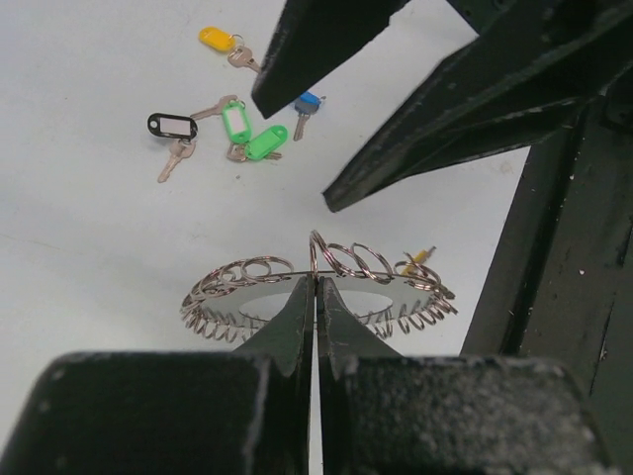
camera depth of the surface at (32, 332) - 34.1 cm
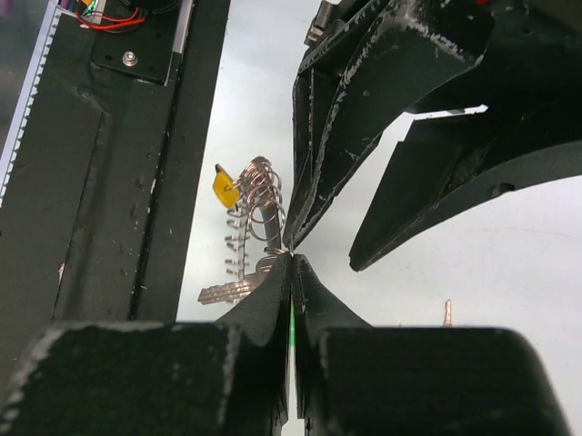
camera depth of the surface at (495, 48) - 8.8 cm
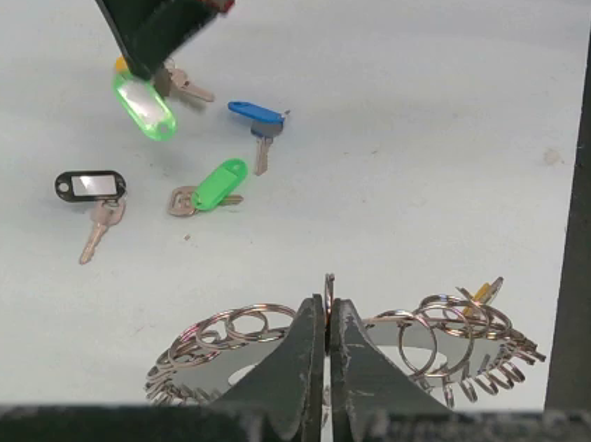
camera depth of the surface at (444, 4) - 44.1 cm
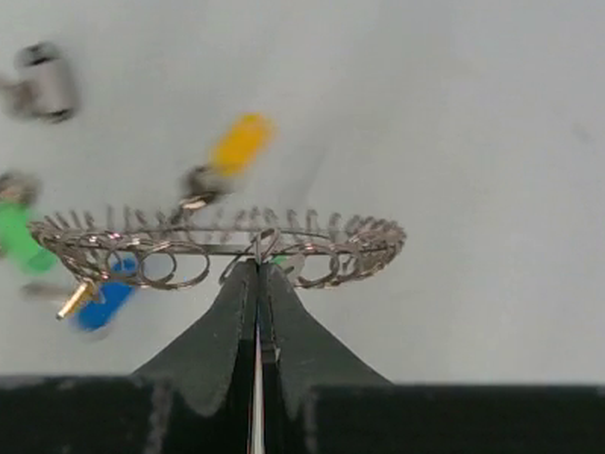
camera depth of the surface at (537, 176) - 41.6 cm
